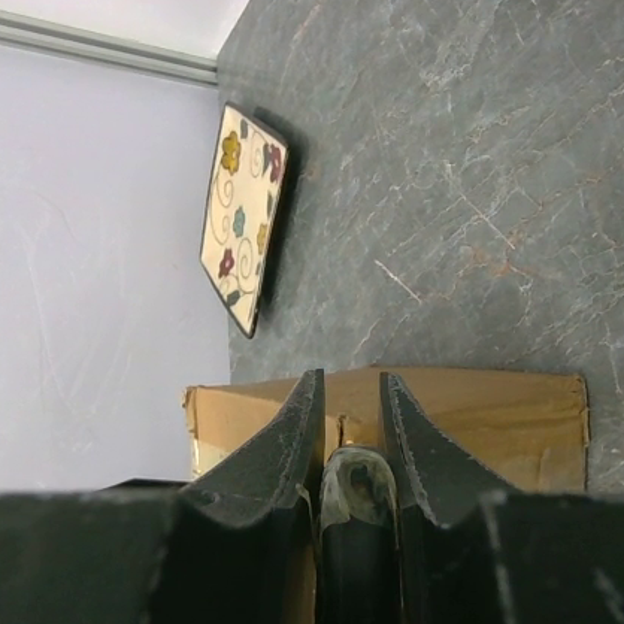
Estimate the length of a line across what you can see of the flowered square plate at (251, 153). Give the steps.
Actual size ≈ 21.1 cm
Opposite edges: (224, 303), (257, 122)
Size in pixels = √((257 - 224)² + (303 - 122)²) = 184 px
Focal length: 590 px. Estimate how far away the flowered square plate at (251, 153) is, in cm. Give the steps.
Depth = focal length × actual size / size in pixels = 590 × 21.1 / 184 = 67.7 cm
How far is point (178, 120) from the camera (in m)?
0.826
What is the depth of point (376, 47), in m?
0.446
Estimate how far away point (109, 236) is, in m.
0.752
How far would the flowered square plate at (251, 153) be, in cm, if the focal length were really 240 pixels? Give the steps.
Depth = focal length × actual size / size in pixels = 240 × 21.1 / 184 = 27.5 cm
